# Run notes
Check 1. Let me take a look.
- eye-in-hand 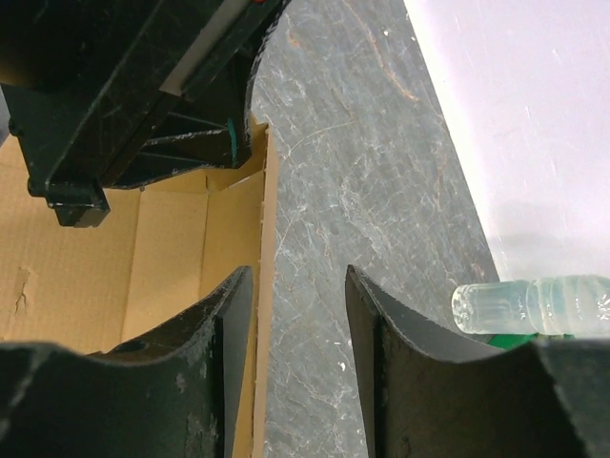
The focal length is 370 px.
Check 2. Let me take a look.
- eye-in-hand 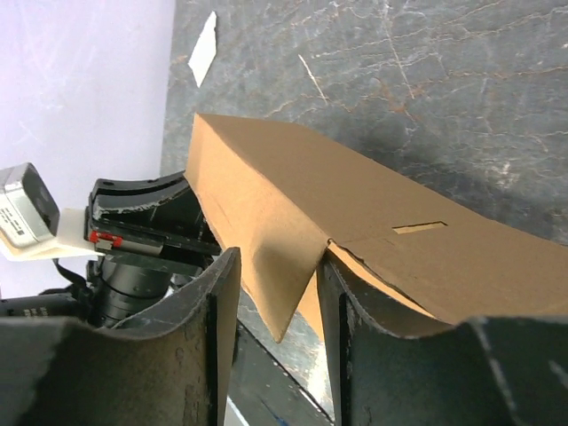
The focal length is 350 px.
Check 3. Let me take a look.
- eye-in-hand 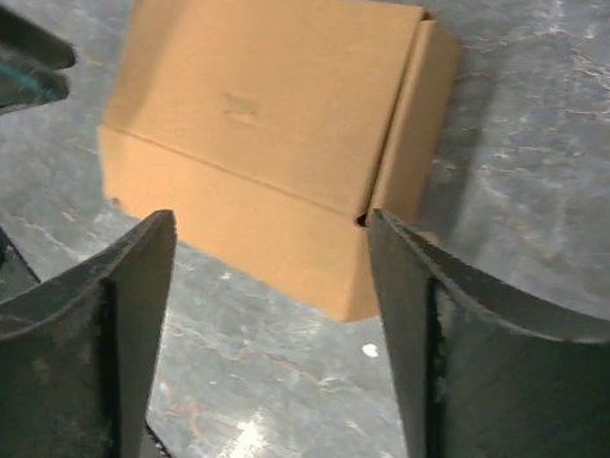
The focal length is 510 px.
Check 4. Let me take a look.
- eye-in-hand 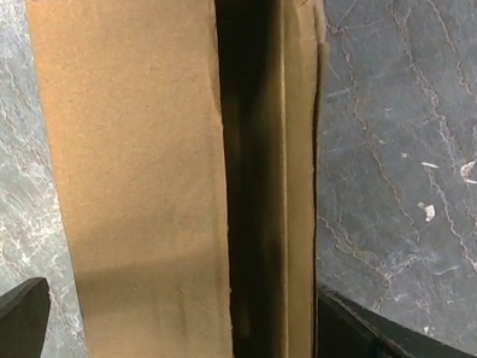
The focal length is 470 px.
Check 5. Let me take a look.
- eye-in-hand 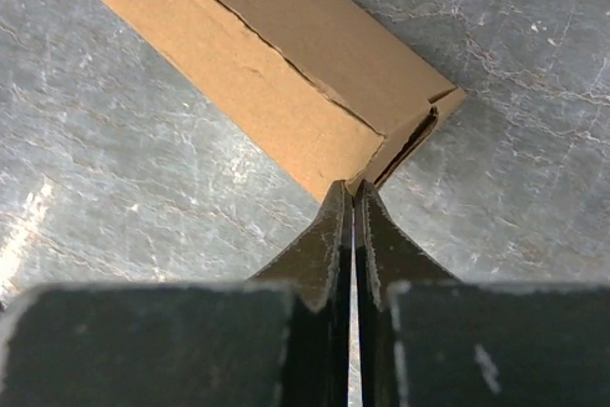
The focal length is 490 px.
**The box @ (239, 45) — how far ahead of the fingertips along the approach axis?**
~0.044 metres

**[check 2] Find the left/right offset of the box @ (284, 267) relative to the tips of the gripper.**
0.003 metres right

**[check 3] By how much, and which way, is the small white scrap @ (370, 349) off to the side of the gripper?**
0.050 metres right

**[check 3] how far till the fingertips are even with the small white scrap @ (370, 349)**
~0.009 metres

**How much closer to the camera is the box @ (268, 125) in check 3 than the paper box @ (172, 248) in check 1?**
0.054 metres

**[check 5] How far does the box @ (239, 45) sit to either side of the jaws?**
0.037 metres left

